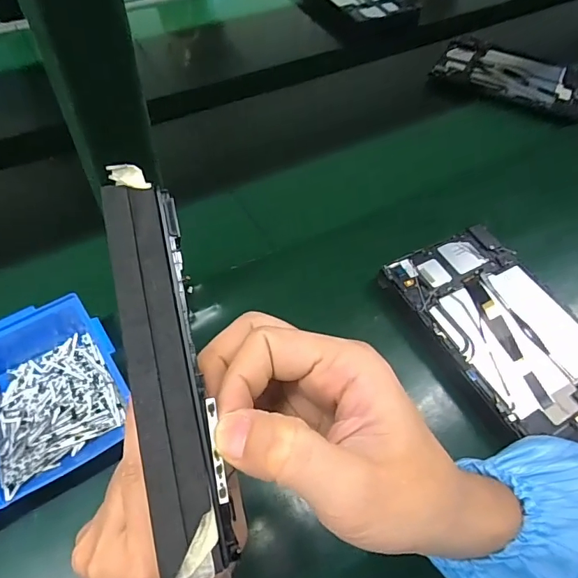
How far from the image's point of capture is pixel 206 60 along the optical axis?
116.1 cm

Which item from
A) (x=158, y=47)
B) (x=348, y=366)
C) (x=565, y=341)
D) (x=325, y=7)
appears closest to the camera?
(x=348, y=366)

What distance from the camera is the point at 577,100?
723 mm

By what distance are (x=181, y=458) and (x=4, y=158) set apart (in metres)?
0.640

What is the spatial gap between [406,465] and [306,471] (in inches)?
1.83

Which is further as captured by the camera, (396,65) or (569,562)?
(396,65)

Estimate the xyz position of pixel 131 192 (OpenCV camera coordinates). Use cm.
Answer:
(-6.4, -3.9, 18.1)

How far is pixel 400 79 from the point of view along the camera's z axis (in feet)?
2.581

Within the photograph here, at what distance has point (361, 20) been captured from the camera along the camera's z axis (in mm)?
835

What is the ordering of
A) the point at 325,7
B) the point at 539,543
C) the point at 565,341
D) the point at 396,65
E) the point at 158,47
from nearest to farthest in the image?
the point at 539,543, the point at 565,341, the point at 396,65, the point at 325,7, the point at 158,47

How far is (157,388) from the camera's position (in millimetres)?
159

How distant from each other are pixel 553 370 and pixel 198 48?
3.605 ft

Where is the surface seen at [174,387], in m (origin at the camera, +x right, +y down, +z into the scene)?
(-0.042, 0.036, 0.161)

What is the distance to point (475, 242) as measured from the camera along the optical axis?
1.721ft

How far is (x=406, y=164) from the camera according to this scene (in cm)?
63.1

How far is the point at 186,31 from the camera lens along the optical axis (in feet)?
3.683

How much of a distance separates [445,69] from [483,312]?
0.501 metres

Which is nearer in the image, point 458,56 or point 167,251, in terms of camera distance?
point 167,251

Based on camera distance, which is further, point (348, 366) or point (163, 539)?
point (348, 366)

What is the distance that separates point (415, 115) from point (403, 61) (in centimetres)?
8.9

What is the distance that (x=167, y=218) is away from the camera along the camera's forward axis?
185 millimetres

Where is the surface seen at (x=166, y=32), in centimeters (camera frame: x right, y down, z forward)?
(-30.4, -63.3, 112.4)

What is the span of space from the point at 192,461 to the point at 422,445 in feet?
0.298
